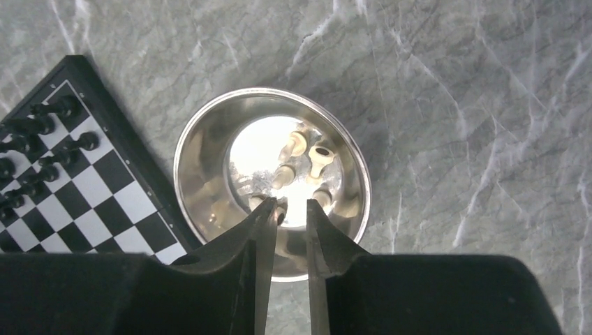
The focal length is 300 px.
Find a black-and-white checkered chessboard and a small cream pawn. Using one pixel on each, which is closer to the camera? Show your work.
Black-and-white checkered chessboard: at (97, 212), depth: about 27.9 cm
Small cream pawn: at (284, 176), depth: about 23.2 cm
Comparison: 23.2 < 27.9
Closer: small cream pawn
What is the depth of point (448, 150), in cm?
20.4
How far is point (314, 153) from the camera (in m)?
0.22
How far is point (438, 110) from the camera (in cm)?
19.8
